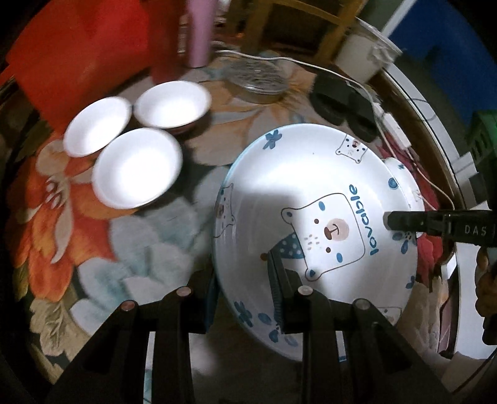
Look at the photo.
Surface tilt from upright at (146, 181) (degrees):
84
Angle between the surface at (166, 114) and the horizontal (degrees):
22
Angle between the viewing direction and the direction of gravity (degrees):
25
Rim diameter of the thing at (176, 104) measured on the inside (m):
0.100
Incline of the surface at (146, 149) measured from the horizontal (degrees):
49
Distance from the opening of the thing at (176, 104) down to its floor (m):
0.037
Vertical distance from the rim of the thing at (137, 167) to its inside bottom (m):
0.035
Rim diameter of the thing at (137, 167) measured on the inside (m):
0.101
